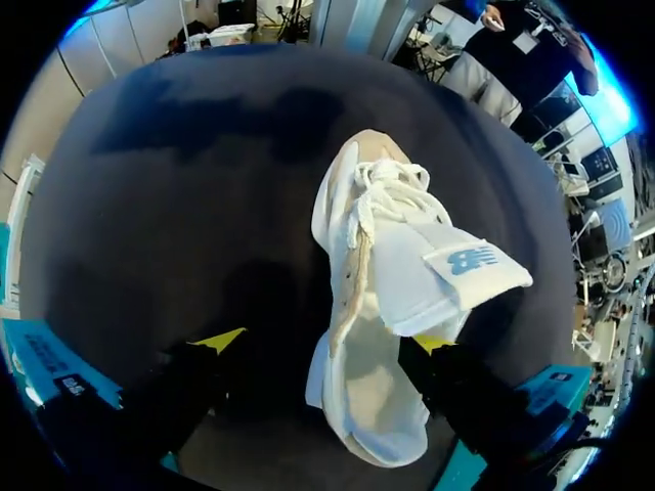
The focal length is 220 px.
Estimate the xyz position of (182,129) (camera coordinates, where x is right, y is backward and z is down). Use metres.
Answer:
(-0.195, -0.213, -0.166)

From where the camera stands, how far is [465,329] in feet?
0.724

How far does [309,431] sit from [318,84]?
1.508 ft

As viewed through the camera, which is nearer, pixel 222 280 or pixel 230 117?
pixel 222 280

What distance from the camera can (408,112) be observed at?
0.282 meters

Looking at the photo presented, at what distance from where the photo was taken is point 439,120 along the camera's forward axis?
0.969 feet

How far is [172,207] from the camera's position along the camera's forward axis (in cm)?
19.4

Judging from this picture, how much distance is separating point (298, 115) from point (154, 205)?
0.213 meters

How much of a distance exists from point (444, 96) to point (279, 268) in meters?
0.476

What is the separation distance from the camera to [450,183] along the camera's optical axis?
0.862ft

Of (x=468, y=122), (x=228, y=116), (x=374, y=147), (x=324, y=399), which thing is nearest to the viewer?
(x=324, y=399)

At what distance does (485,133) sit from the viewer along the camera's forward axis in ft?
1.072

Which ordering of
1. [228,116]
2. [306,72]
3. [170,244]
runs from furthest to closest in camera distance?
[306,72] → [228,116] → [170,244]

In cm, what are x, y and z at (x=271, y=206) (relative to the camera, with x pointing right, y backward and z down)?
(-5.5, -21.3, -4.5)

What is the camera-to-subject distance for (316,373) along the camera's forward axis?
179mm

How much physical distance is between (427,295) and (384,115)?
0.302m

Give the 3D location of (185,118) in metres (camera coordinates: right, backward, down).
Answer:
(-0.199, -0.217, -0.189)

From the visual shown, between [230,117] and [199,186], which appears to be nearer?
[199,186]

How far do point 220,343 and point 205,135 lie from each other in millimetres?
255

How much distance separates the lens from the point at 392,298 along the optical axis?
0.078m

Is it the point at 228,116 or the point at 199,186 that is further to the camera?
the point at 228,116

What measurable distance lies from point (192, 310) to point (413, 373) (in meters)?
0.197

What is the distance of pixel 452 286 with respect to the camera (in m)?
0.058
